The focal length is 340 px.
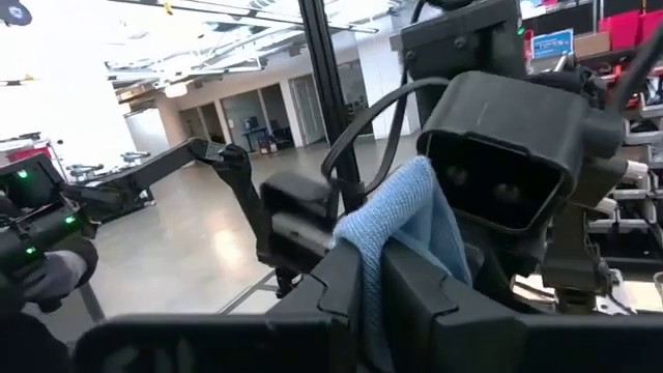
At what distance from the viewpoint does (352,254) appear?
86 millimetres

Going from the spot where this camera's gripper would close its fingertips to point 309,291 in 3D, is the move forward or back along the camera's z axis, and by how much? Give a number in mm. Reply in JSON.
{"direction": "back", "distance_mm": 43}

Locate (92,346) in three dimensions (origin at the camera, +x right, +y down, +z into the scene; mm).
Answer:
(-26, 17, 36)

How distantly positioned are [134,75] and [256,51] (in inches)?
73.92

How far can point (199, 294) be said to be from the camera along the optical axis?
9.332ft

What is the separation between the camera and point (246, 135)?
222.29 inches

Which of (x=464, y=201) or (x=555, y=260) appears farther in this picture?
(x=555, y=260)

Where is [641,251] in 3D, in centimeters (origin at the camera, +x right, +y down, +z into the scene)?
(172.5, 34.6, 185.4)

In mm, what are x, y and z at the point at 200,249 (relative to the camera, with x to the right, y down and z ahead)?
(-1486, 676, 3772)

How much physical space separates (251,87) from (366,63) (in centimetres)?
194.7

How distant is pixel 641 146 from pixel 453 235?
227.4cm

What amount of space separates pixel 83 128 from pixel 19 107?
0.673 metres

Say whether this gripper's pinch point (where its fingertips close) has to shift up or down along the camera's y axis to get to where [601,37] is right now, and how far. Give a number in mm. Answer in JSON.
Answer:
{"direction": "up", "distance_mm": 797}

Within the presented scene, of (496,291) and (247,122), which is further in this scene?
(247,122)

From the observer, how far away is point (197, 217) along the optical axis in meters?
4.943

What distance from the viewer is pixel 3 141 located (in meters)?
3.881

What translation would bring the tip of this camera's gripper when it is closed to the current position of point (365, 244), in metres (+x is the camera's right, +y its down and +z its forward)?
(-0.002, -0.004, -0.019)

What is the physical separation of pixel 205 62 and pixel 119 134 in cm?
169.6

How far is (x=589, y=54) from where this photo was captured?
173.6 centimetres

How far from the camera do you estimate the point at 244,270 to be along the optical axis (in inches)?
122.43

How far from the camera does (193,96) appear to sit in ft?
17.592

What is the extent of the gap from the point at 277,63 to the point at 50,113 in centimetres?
320.9

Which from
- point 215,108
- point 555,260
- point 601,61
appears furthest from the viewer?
point 215,108

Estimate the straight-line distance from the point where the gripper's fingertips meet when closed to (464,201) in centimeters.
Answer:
6.3

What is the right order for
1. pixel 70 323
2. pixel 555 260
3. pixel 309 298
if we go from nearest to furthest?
pixel 309 298, pixel 555 260, pixel 70 323

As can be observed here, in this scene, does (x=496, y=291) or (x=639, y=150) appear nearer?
(x=496, y=291)

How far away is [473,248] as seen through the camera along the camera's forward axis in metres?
0.146
